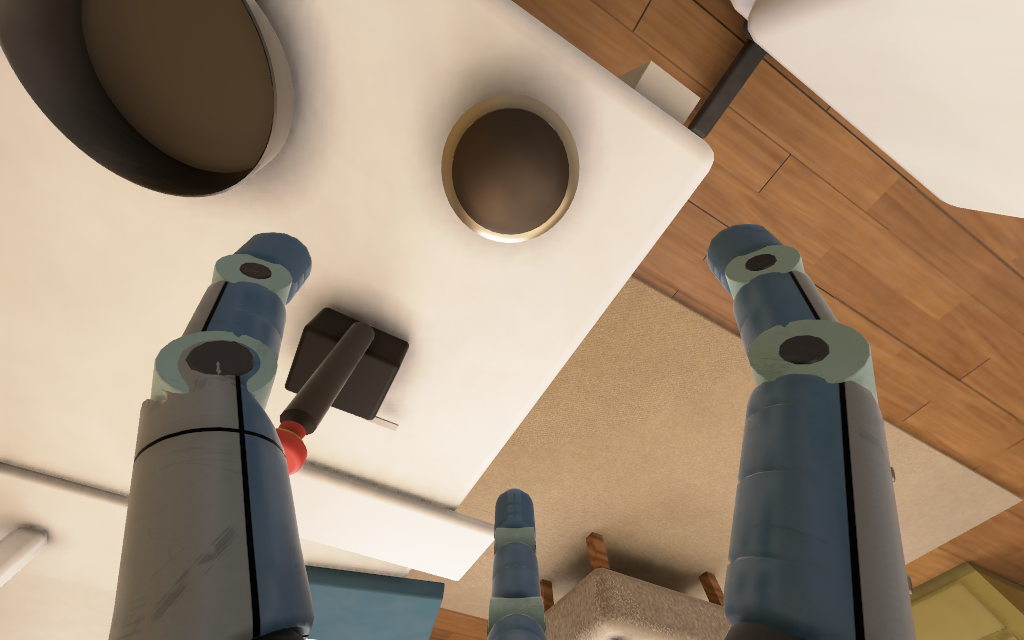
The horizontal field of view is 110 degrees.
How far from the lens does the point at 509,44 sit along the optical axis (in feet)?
0.948

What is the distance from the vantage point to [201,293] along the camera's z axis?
0.384m

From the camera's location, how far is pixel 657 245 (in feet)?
3.761

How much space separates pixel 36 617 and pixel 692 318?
1.726 m

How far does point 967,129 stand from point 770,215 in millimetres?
787

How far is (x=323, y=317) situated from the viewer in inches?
14.64

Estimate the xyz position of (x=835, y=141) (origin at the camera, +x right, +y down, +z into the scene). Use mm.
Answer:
(910, -502, 1015)

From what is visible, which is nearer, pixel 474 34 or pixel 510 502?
pixel 510 502

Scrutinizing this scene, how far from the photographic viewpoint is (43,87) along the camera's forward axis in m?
0.263

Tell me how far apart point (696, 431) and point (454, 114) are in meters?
1.574

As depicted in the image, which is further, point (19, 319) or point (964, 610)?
point (964, 610)

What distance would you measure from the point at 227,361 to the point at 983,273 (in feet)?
6.555

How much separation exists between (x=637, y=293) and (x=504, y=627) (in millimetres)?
1186

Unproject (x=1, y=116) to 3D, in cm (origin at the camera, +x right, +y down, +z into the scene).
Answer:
(-43.4, -17.3, 30.6)

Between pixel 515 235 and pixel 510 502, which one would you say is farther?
pixel 515 235

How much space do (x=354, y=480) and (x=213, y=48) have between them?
49.8cm

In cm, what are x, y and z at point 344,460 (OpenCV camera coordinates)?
(-23.4, 19.6, 50.3)

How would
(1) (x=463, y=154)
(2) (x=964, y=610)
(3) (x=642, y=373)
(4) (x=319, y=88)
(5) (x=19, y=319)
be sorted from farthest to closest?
(2) (x=964, y=610)
(3) (x=642, y=373)
(5) (x=19, y=319)
(4) (x=319, y=88)
(1) (x=463, y=154)

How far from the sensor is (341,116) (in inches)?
12.21

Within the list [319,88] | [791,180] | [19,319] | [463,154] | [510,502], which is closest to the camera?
[510,502]

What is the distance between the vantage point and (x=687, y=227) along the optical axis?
3.679 feet

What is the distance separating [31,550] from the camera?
1.711ft

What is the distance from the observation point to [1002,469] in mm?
1663
